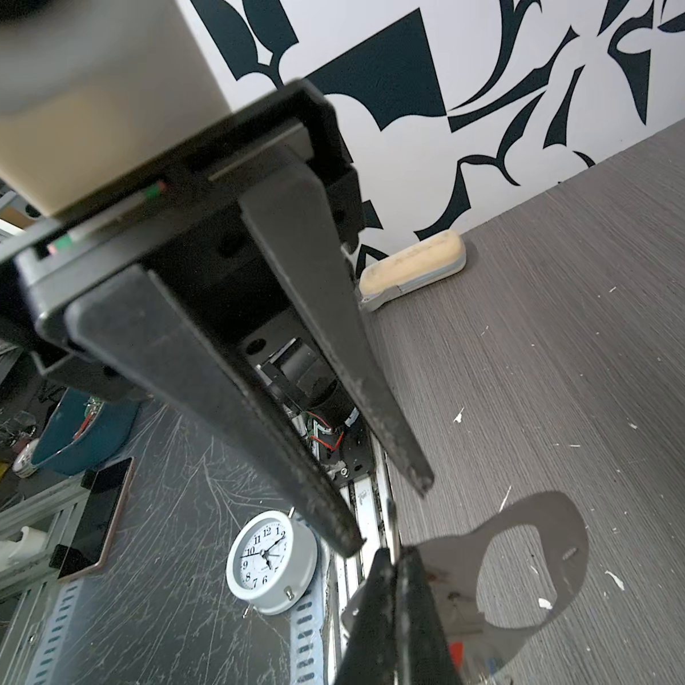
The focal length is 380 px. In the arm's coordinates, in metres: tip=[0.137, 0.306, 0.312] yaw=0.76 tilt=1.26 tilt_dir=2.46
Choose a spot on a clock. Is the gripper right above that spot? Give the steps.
Clock: pixel (272, 560)
Where the gripper would land: (540, 680)
Offset right in the image ≈ -0.237 m
Offset up in the image ≈ 0.096 m
Image right, in the arm's axes = (cos(yaw), sin(yaw)) = (cos(0.76), sin(0.76)) = (0.725, 0.689)
Image up, in the arm's axes = (-sin(yaw), cos(yaw)) = (-0.689, 0.725)
Move = offset right × image right + offset up × image up = -0.237 × (0.725, 0.689) + 0.096 × (-0.689, 0.725) = (-0.238, -0.094) m
New position = tip + move = (0.137, 0.306) + (-0.238, -0.094) = (-0.101, 0.212) m
Length of the move = √((-0.238)² + (-0.094)²) = 0.256 m
Lined up (within 0.02 m)? 0.256 ≥ 0.02, so no
